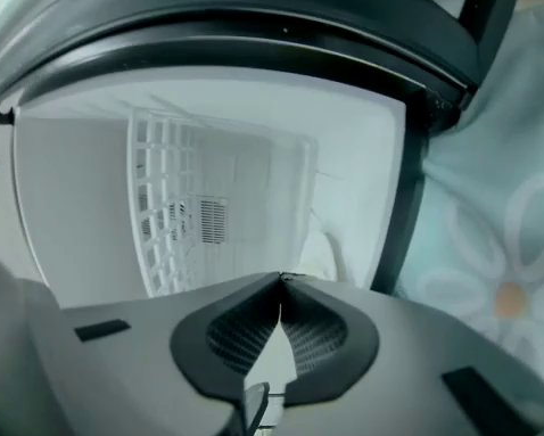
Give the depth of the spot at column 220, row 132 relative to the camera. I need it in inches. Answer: 10.3
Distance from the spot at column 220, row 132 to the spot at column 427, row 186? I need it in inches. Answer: 11.4
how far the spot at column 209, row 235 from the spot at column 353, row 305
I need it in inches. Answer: 12.2
